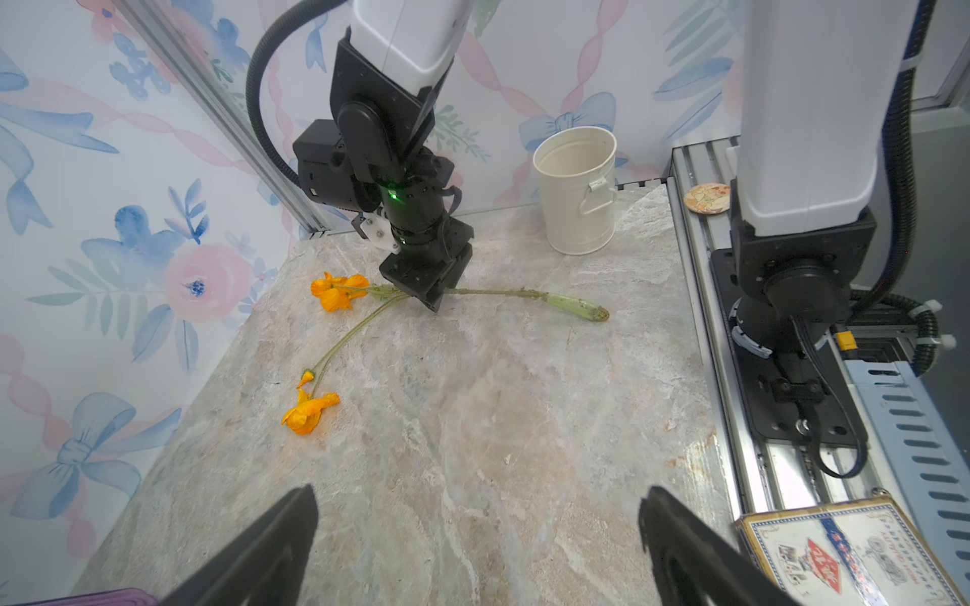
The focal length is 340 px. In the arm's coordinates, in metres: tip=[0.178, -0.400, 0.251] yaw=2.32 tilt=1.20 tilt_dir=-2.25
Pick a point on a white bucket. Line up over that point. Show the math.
White bucket: pixel (574, 158)
Where the gripper would land: (577, 580)
Offset right in the image ≈ 0.087 m
Offset up in the image ≈ 0.393 m
Image right, in the arm's axes = (cos(yaw), sin(yaw)) = (cos(2.32), sin(2.32)) = (-0.681, 0.732)
Image up, in the arm's axes = (-sin(yaw), cos(yaw)) = (-0.732, -0.681)
Move = offset right × image right + offset up × image up = 0.087 × (-0.681, 0.732) + 0.393 × (-0.732, -0.681) = (-0.347, -0.204) m
Goal = tip + move = (0.178, -0.400) + (-0.347, -0.204) = (-0.169, -0.604) m
Length of the move = √((-0.347)² + (-0.204)²) = 0.403 m
Already lined up (within 0.02 m)? 0.403 ≥ 0.02, so no
